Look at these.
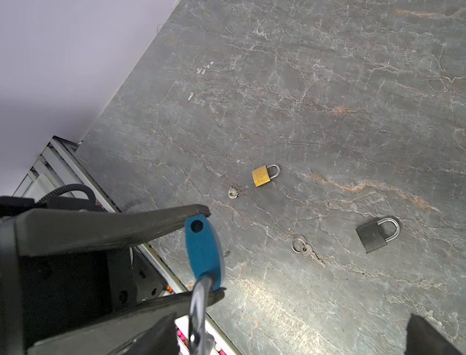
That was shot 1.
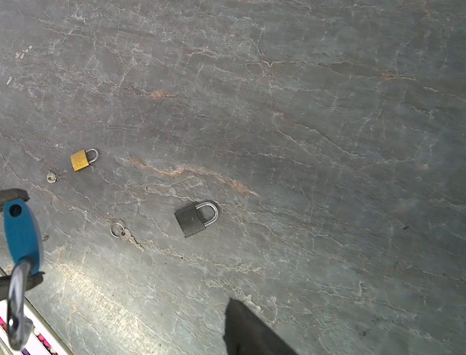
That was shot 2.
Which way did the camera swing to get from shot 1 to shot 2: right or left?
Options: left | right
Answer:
right
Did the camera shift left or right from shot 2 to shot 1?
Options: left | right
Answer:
left
